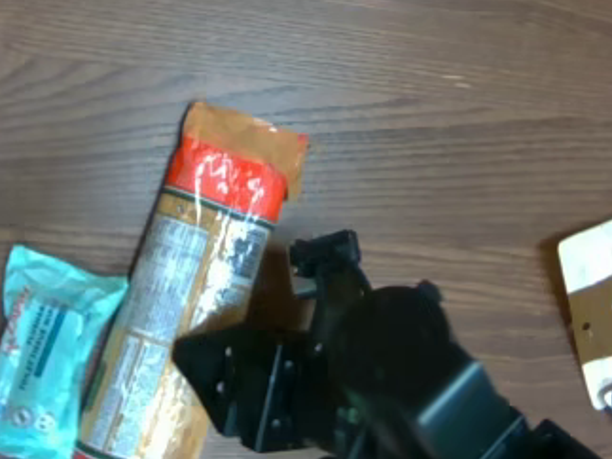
<question>Estimate the straight-line distance from the gripper tips to the green packet at (x=16, y=408). In cm, please. A rough figure will do.</question>
<answer>37</answer>
